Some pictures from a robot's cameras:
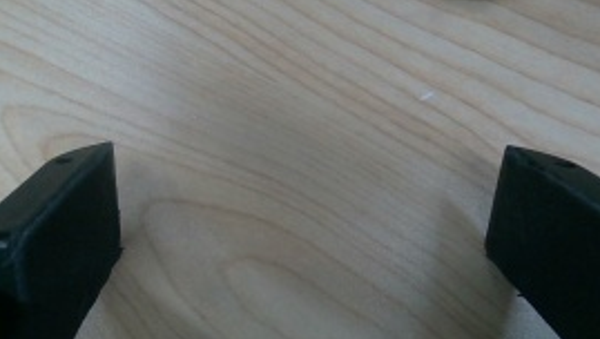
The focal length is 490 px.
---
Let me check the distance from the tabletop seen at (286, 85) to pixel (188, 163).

1.2 inches

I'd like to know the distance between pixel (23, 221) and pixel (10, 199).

0.3 inches

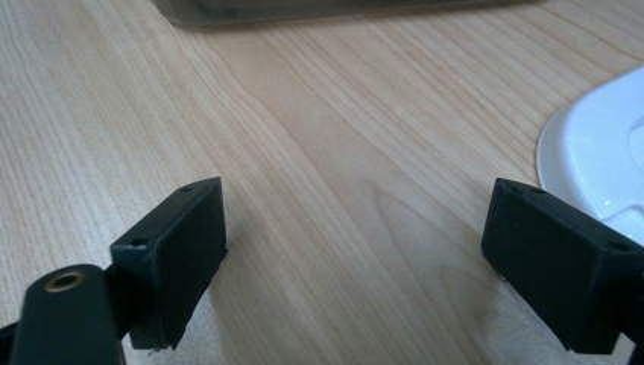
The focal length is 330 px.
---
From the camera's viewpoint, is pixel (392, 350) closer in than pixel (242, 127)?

yes

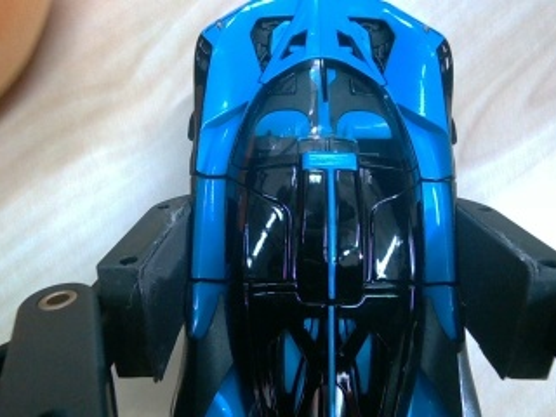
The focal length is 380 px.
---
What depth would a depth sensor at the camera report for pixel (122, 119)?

6.2 inches

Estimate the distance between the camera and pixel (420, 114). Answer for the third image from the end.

4.7 inches

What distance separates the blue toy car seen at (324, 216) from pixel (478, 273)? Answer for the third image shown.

1.4 inches

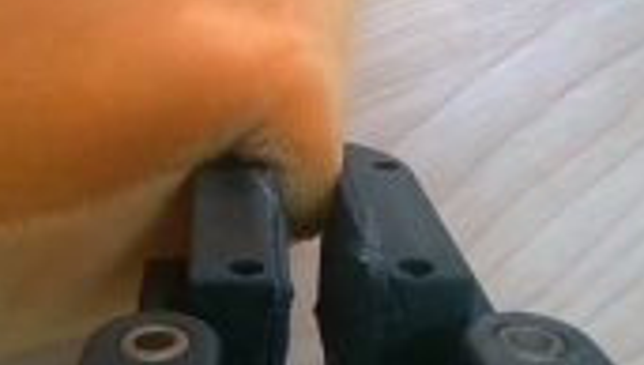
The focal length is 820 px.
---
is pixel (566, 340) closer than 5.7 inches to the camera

yes

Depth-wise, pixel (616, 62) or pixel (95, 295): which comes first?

pixel (95, 295)

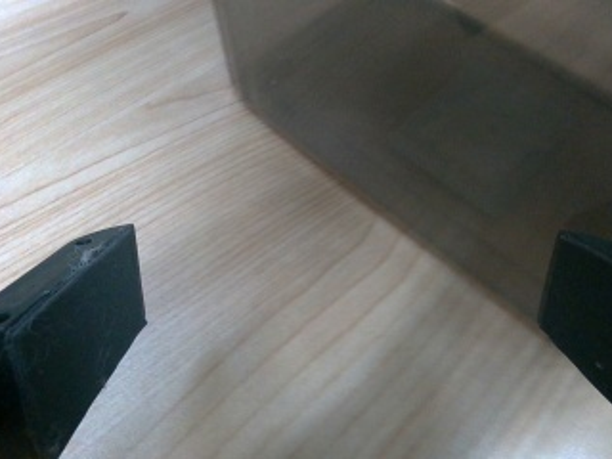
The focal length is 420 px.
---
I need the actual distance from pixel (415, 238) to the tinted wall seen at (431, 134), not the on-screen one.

2.1 inches

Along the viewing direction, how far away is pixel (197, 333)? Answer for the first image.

3.7 inches

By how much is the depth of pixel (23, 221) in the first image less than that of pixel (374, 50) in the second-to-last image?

4.4 inches

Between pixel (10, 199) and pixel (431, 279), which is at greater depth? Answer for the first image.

pixel (431, 279)

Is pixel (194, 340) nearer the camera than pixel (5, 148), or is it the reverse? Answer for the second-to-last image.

pixel (194, 340)

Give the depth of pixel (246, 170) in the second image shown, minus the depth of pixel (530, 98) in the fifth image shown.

1.4 inches

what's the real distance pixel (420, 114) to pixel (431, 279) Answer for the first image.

1.6 inches

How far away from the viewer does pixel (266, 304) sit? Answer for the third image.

3.0 inches

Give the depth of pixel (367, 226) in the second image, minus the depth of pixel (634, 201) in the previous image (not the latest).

-2.2 inches

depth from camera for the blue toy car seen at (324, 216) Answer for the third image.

3.0 inches

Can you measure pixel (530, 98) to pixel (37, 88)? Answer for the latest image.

7.0 inches

